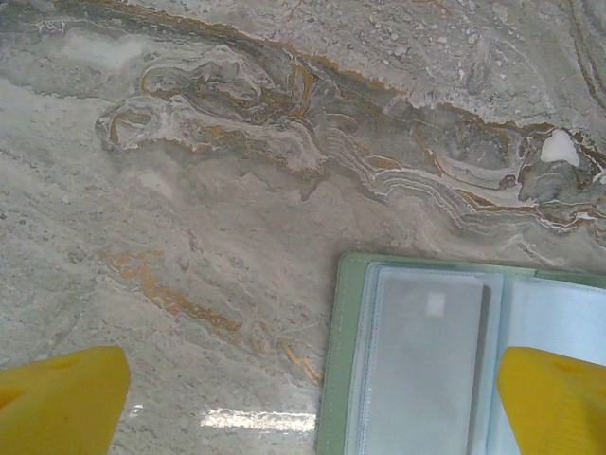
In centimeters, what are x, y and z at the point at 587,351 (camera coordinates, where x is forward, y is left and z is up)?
(18.8, -14.3, -6.3)

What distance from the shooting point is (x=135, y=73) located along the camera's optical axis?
0.17m

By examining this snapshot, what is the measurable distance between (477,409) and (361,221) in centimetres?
10.8

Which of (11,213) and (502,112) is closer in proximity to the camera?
(11,213)

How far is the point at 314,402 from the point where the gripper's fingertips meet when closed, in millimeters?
98

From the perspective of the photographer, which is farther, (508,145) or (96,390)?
(508,145)

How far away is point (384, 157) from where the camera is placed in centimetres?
18.1

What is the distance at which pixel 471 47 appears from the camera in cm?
18.5

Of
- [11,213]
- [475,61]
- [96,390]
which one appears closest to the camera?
[96,390]

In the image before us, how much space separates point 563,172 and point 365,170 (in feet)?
0.35

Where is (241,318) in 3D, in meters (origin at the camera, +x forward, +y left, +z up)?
(0.174, 0.031, -0.043)

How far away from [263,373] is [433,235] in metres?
0.11

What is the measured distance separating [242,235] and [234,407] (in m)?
0.08

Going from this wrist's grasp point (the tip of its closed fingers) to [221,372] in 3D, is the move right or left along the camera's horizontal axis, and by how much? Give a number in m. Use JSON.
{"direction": "left", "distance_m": 0.042}

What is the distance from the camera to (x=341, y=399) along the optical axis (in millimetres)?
178

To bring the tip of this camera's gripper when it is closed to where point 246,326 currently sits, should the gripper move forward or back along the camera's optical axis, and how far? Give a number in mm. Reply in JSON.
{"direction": "forward", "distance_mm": 81}

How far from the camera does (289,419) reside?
6.94 inches

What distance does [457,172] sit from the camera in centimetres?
18.4

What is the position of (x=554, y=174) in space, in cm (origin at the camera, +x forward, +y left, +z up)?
(19.0, -12.7, 2.7)

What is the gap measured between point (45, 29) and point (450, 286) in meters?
0.22

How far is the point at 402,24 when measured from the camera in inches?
7.15

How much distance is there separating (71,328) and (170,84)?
0.12m

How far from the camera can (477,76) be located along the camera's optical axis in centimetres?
18.5

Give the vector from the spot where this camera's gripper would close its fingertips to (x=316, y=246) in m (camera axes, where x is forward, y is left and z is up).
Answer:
(0.085, -0.003, 0.026)

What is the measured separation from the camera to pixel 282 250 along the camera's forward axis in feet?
0.58

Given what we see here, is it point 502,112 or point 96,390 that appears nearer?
point 96,390

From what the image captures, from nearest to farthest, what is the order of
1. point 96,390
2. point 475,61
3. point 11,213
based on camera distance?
point 96,390, point 11,213, point 475,61
